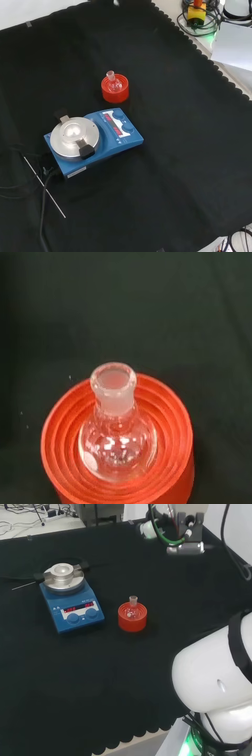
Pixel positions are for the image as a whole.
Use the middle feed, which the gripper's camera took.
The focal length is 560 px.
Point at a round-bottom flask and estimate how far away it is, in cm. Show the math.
Pixel: (118, 430)
Edge pixels: (85, 422), (151, 422)
Size in pixels = 151 - 85 = 66 px
True size ~ 4.2 cm
Depth = focal length * true size / size in pixels = 560 * 4.2 / 66 = 35.6 cm
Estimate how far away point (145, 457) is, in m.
0.348
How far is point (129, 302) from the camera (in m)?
0.486
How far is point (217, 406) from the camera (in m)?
0.409
